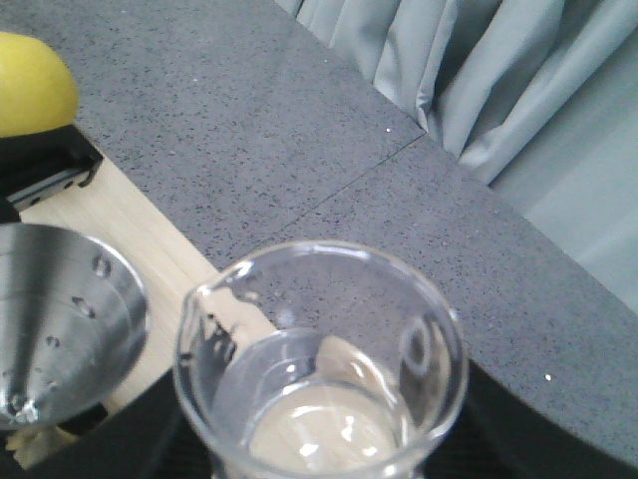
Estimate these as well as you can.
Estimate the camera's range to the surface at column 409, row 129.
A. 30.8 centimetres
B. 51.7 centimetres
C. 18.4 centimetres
B
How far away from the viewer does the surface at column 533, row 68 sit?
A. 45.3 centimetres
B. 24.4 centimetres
A
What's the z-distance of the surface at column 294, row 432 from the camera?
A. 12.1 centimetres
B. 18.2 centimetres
A
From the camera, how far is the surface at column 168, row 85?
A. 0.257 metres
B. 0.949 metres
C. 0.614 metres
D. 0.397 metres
D
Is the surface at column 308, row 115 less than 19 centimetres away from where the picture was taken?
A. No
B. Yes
A
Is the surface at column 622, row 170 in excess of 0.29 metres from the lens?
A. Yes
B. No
A
